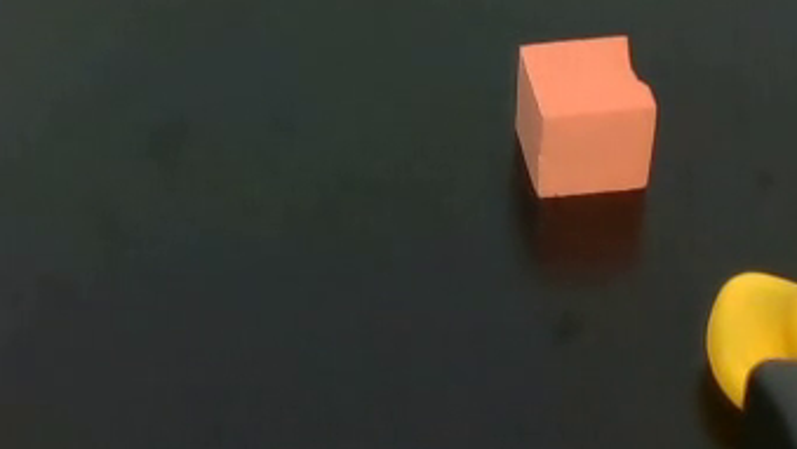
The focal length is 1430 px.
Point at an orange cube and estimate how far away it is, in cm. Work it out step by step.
Location: (584, 97)
Opposite edges: (578, 40), (593, 192)
Span in the image = √((593 − 578)² + (192 − 40)²) = 153 px
True span ≈ 5.3 cm
Distance = focal length × true span ÷ span in the image = 1430 × 5.3 ÷ 153 = 49.5 cm
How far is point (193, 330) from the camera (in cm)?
44.6
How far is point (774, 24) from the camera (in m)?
0.550
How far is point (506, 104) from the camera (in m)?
0.521
